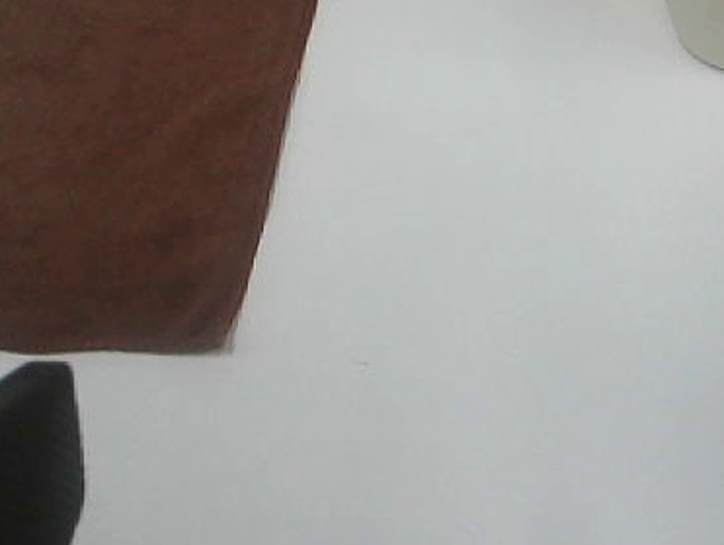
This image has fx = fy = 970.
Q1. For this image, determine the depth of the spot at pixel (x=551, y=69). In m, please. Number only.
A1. 0.467

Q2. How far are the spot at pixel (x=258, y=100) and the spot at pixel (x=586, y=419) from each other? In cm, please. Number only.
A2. 21.5

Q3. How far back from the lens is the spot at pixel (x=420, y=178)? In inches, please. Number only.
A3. 17.2

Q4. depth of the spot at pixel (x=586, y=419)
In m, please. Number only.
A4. 0.371

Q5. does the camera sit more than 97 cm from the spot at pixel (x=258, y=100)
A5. no

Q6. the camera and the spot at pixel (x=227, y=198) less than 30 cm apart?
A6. no

